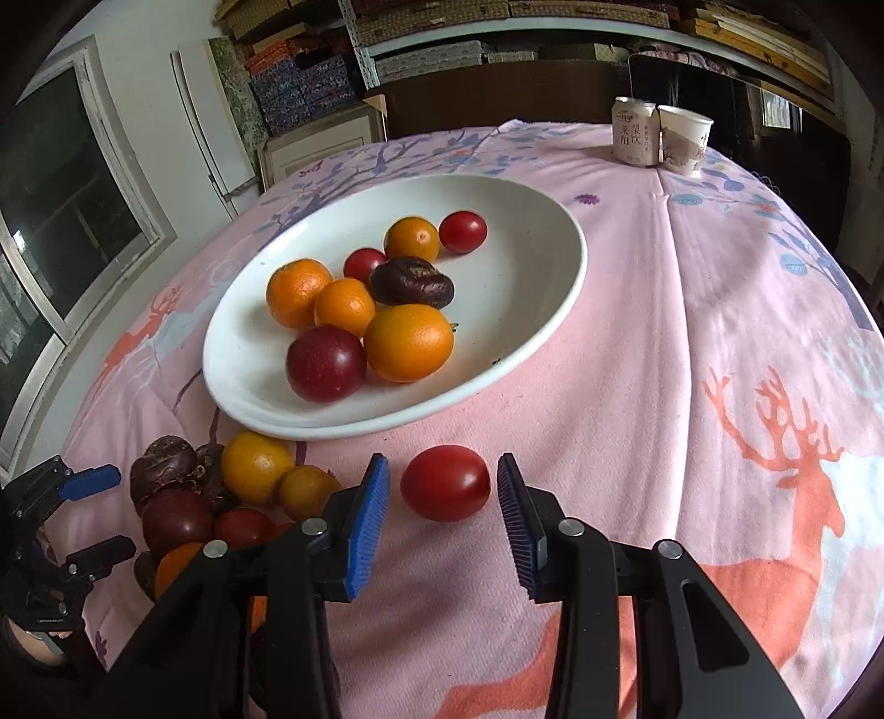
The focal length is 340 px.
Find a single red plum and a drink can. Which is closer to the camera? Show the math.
Single red plum: pixel (446, 483), depth ≈ 11.5 cm
Drink can: pixel (636, 133), depth ≈ 28.7 cm
Compare the depths: 11.5 < 28.7
Closer to the camera: single red plum
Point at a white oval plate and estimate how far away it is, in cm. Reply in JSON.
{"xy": [520, 287], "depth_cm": 19.1}
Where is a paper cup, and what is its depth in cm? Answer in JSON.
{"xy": [684, 138], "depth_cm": 25.1}
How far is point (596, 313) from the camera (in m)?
0.18
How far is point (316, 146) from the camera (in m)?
1.08
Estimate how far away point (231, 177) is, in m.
1.11
